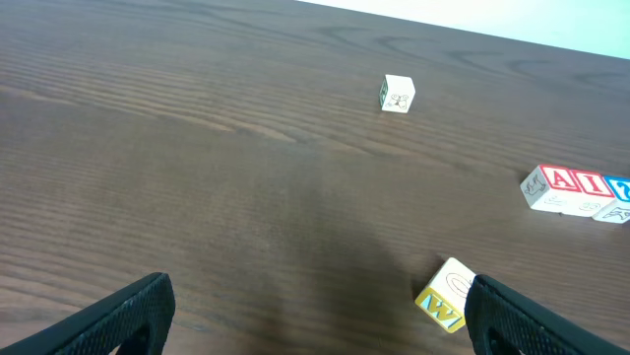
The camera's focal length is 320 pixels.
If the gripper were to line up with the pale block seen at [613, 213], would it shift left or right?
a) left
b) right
b
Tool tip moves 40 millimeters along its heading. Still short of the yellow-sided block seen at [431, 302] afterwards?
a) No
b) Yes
b
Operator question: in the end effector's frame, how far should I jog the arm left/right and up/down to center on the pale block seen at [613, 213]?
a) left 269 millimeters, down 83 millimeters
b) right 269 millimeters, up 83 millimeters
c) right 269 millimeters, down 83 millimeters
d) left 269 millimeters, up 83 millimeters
c
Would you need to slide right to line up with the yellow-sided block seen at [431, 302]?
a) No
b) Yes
b
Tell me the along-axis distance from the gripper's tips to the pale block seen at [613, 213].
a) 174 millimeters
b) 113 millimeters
a
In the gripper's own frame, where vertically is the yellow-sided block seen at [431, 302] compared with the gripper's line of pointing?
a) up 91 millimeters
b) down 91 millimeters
b
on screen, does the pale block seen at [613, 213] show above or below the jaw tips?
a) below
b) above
b
